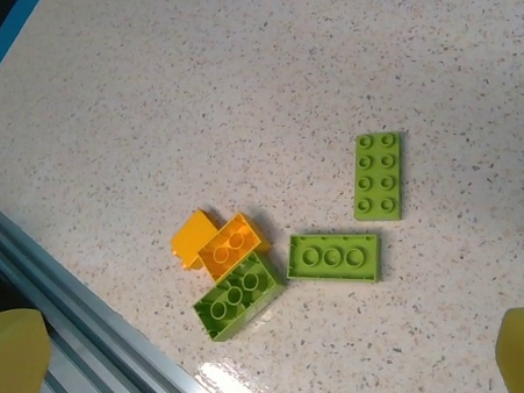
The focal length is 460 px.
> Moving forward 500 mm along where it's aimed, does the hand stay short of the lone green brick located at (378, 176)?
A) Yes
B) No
B
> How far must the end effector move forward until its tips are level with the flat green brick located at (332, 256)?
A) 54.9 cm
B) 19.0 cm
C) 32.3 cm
B
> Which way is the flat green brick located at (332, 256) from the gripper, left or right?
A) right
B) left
A
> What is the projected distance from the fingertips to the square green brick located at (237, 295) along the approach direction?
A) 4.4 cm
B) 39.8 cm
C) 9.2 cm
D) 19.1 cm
D
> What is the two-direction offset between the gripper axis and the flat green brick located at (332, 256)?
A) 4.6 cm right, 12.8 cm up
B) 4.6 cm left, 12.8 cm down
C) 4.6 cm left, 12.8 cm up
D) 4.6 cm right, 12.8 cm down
D
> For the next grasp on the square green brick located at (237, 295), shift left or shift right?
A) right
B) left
B
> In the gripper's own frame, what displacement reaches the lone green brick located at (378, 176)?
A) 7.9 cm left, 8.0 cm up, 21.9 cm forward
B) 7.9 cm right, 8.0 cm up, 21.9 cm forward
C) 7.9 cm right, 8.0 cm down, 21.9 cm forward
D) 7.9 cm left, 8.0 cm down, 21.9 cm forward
C
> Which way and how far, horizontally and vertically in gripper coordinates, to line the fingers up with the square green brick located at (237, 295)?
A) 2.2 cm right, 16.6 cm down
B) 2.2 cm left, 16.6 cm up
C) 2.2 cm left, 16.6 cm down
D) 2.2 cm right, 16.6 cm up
C
